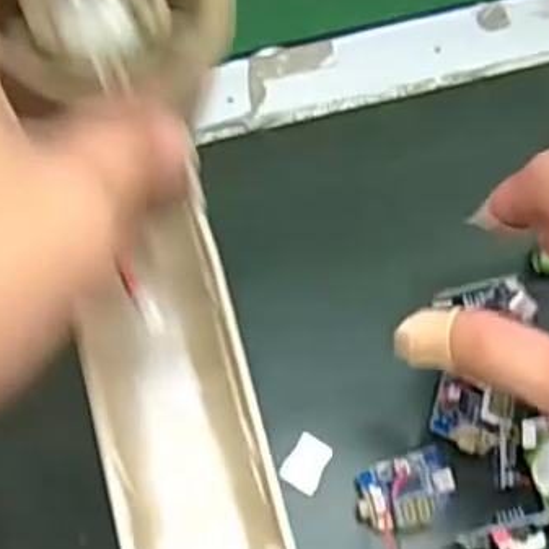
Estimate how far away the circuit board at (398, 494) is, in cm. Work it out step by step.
Endpoints: (354, 488), (455, 488)
Physical size ≈ 3.4 cm
Size in the image = 455 − 354 = 101 px
Focal length ≈ 940 px
Depth = focal length × physical size ÷ size in the image = 940 × 3.4 ÷ 101 = 31.6 cm
